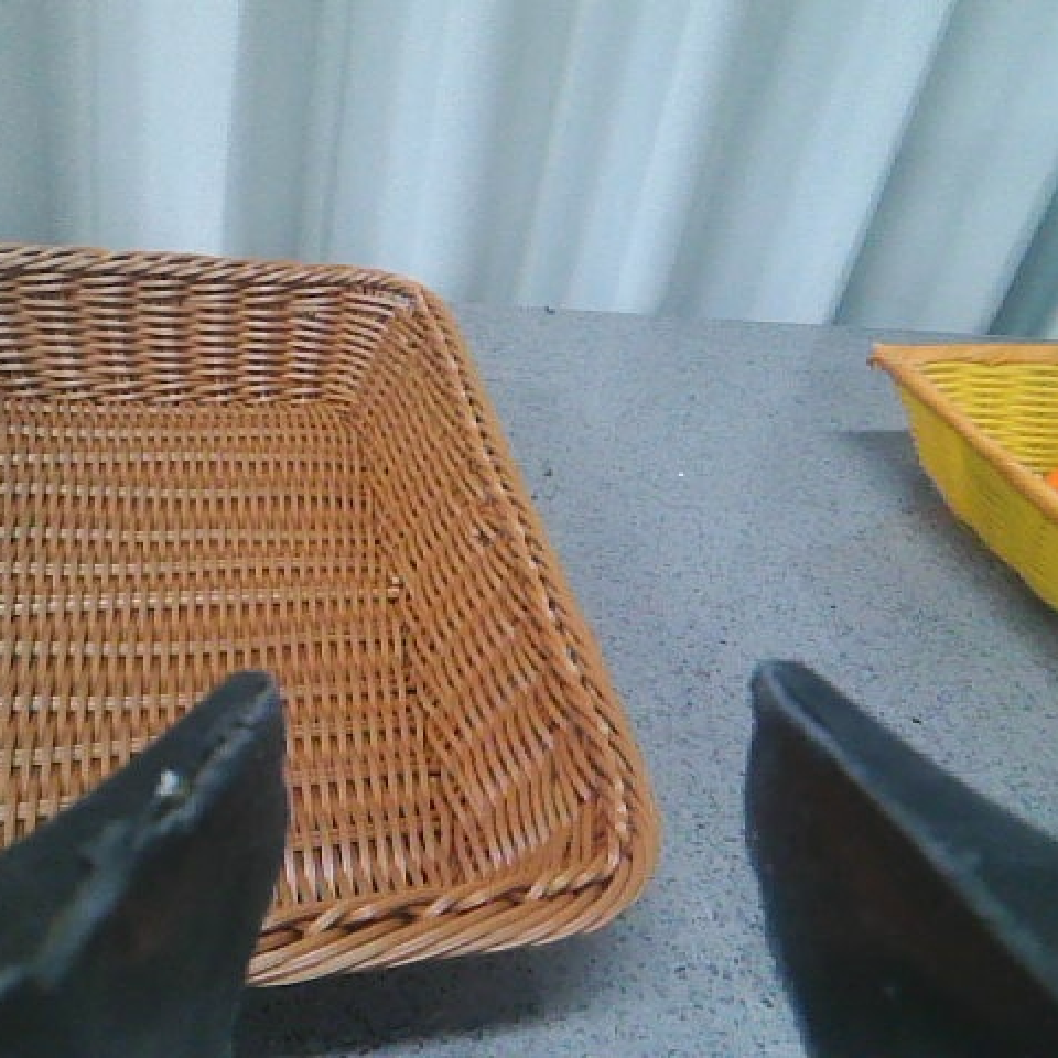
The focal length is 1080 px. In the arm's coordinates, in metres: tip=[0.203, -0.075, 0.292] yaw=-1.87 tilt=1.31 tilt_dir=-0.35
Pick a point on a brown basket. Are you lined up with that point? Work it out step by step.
Brown basket: pixel (113, 479)
Spot straight below the gripper: below the picture
Gap right in the picture ≈ -0.116 m
Gap up in the picture ≈ 0.271 m
Picture right, in the arm's axes = (cos(yaw), sin(yaw)) = (cos(-1.87), sin(-1.87)) = (-0.295, -0.956)
Picture up, in the arm's axes = (-sin(yaw), cos(yaw)) = (0.956, -0.295)
Move = gap right × picture right + gap up × picture up = -0.116 × (-0.295, -0.956) + 0.271 × (0.956, -0.295) = (0.293, 0.031) m
New position = tip + move = (0.203, -0.075) + (0.293, 0.031) = (0.496, -0.044) m
Distance to move = √(0.293² + 0.031²) = 0.295 m
Lined up (within 0.02 m)? 0.295 ≥ 0.02, so no
